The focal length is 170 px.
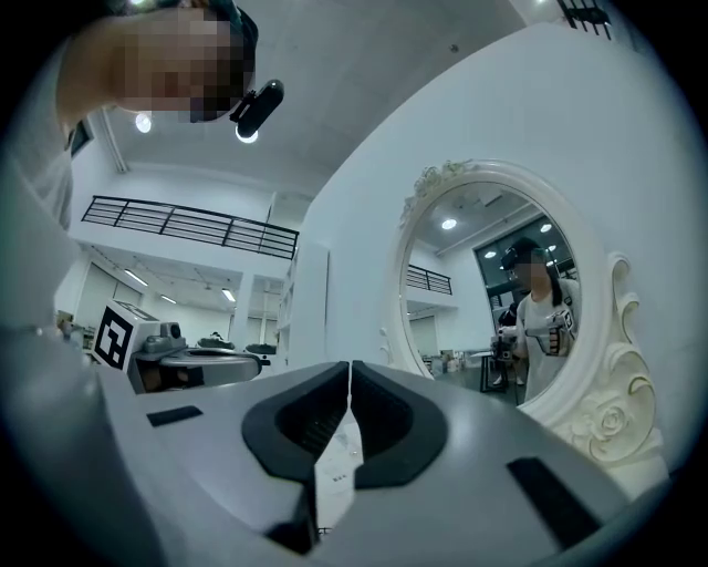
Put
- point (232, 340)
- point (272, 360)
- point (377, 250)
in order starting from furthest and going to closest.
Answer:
1. point (232, 340)
2. point (272, 360)
3. point (377, 250)

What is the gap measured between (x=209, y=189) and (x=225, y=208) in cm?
83.8

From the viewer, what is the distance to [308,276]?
1190mm

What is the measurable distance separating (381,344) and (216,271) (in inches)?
145.62

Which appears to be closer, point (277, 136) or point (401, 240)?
point (401, 240)

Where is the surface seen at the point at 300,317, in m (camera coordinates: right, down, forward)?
(-0.364, 0.249, 1.068)

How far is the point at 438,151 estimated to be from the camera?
48.1cm

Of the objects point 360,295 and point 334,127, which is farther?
point 334,127

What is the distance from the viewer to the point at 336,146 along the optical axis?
11.817ft

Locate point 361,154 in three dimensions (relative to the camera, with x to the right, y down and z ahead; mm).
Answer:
(51, -1043, 1200)

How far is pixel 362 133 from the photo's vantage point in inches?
130.44

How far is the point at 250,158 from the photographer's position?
133.46 inches

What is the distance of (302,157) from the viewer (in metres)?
3.737

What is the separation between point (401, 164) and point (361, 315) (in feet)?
2.407

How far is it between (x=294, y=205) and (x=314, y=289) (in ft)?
14.760

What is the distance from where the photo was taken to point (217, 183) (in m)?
3.443

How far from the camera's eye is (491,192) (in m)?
0.316

